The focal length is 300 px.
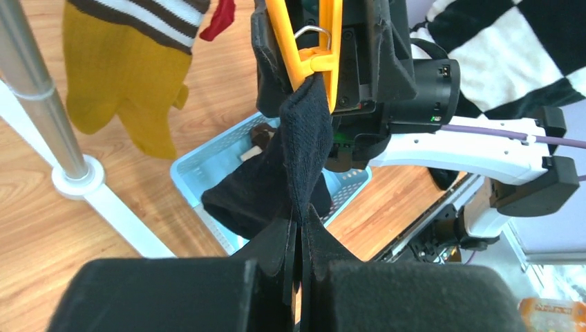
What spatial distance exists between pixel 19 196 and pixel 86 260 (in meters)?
0.114

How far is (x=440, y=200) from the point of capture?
0.758 meters

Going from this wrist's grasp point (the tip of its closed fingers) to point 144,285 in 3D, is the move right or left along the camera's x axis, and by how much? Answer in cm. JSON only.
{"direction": "left", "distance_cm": 1.6}

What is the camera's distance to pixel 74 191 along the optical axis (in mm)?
380

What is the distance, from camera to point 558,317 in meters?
0.688

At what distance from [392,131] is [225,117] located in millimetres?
336

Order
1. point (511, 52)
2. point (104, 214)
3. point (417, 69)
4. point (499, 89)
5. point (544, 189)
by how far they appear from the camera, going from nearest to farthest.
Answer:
point (417, 69) < point (544, 189) < point (104, 214) < point (511, 52) < point (499, 89)

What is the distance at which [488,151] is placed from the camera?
30.5 cm

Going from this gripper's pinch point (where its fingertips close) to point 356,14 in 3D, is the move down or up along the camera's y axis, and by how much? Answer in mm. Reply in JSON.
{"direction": "up", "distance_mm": 104}

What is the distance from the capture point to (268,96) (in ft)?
0.507

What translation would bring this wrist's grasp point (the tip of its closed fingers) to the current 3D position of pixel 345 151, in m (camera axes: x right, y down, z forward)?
(0.048, -0.036, 0.154)

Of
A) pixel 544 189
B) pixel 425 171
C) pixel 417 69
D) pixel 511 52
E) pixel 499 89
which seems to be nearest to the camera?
pixel 417 69

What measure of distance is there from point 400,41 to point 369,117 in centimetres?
12.4

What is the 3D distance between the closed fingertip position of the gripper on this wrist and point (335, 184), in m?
0.443

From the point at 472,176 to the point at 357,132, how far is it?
72.3 cm

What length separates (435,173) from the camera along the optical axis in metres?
0.761

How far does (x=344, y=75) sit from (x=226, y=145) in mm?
363

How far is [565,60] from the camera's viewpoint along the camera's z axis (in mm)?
506

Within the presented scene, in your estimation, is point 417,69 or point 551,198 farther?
point 551,198

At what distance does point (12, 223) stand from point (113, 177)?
0.393ft

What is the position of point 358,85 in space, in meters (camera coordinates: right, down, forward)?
(0.034, -0.047, 0.169)

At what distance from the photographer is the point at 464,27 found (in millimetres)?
601

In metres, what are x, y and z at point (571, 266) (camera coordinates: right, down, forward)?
(0.742, 0.265, 0.802)

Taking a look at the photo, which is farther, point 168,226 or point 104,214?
point 168,226

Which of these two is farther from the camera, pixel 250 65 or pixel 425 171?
pixel 425 171

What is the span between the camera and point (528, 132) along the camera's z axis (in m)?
0.310

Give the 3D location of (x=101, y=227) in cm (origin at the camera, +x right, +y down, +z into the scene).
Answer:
(-27.0, 8.1, 40.5)
